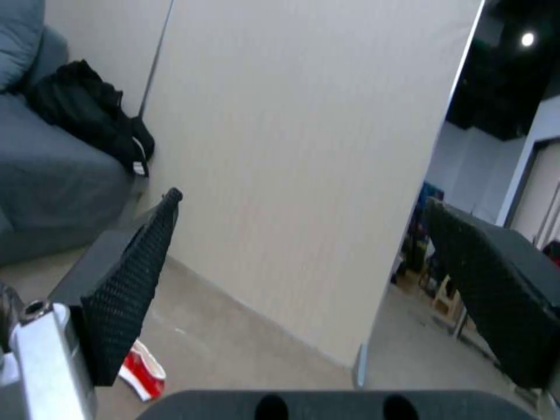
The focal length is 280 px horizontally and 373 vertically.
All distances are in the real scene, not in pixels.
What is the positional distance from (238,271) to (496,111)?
6.697 meters

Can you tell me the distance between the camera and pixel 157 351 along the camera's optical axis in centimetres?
83.7

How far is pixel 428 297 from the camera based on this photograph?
4518 mm

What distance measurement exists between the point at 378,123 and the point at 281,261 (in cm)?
63.5

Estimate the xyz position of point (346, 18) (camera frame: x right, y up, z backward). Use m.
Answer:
(0.282, 0.632, -1.231)

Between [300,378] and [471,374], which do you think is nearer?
[300,378]

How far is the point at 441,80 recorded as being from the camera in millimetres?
1211

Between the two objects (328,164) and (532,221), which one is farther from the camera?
(532,221)

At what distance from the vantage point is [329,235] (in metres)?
1.304

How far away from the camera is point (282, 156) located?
130.1 centimetres

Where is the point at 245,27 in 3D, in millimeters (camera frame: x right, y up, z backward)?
(-158, 624, -1275)

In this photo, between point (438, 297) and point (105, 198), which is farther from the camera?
point (438, 297)

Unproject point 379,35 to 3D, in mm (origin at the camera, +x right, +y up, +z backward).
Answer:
(424, 573, -1223)

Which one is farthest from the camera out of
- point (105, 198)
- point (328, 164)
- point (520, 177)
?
point (520, 177)

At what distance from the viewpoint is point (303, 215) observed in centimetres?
130.9

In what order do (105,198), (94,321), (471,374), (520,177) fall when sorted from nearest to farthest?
(94,321) → (105,198) → (471,374) → (520,177)

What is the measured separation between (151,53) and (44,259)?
0.796m

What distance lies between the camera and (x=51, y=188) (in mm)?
830

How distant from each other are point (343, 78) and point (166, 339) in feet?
3.407

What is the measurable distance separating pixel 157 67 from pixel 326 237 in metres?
0.982

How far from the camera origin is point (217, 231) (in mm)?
1349

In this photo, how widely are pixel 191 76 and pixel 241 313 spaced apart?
0.843 meters

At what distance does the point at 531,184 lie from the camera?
5.083 metres
